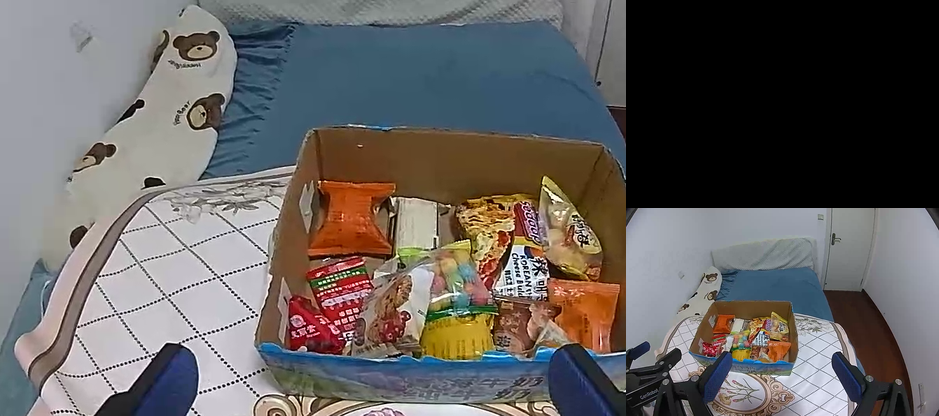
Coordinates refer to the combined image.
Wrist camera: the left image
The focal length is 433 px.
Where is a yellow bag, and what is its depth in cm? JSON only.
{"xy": [568, 229], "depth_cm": 41.2}
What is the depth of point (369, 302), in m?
0.37
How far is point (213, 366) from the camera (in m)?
0.37
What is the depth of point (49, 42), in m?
0.81
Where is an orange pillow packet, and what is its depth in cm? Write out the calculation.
Position in the image: (352, 218)
Endpoints: (350, 255), (352, 183)
Apparent span = sqrt((352 - 350)^2 + (255 - 183)^2) = 72 px
Real span ≈ 7.7 cm
Distance = focal length * real span / apparent span = 433 * 7.7 / 72 = 46.3 cm
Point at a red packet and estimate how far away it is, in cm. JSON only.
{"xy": [314, 325], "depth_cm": 36.0}
